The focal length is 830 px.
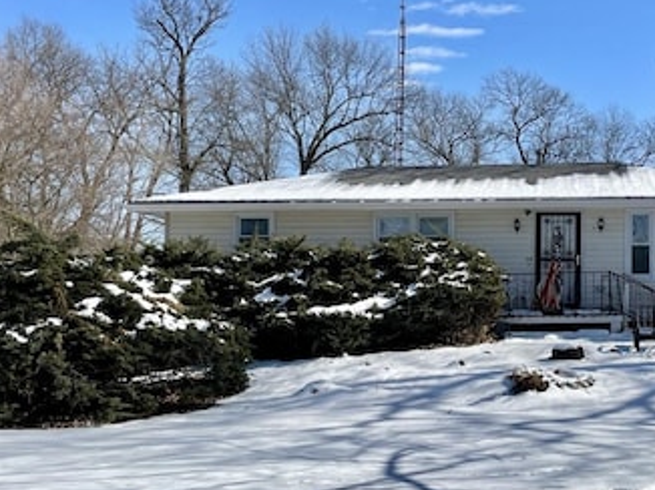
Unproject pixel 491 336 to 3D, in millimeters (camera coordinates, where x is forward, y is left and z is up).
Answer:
(14542, -2939, -1640)

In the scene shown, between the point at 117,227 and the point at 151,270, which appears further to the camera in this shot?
the point at 117,227

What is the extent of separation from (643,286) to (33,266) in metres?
11.0

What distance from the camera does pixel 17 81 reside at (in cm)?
2941

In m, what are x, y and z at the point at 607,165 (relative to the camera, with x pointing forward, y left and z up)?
(19.68, -6.87, 1.96)

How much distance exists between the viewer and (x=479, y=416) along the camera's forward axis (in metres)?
8.48

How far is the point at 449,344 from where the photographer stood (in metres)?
13.5

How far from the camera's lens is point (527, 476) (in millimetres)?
5949

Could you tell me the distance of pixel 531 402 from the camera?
898cm

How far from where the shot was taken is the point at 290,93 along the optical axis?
43792 mm

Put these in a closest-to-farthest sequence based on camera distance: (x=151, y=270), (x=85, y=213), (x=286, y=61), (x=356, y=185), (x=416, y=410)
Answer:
(x=416, y=410) → (x=151, y=270) → (x=356, y=185) → (x=85, y=213) → (x=286, y=61)

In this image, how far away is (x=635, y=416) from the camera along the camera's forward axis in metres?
8.11

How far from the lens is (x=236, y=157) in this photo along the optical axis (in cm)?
4301

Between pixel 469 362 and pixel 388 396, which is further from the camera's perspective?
pixel 469 362

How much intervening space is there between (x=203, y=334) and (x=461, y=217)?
8.76 m

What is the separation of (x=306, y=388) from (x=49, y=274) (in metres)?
3.37

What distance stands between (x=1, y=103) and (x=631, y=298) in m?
21.1

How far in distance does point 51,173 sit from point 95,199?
7.57ft

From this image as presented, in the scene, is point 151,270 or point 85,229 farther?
point 85,229

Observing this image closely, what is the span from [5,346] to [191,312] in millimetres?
2239

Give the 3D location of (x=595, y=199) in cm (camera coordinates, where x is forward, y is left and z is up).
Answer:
(1607, -537, 91)

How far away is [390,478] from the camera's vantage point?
6.06 metres

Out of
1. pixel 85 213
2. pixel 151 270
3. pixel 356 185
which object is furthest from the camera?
pixel 85 213
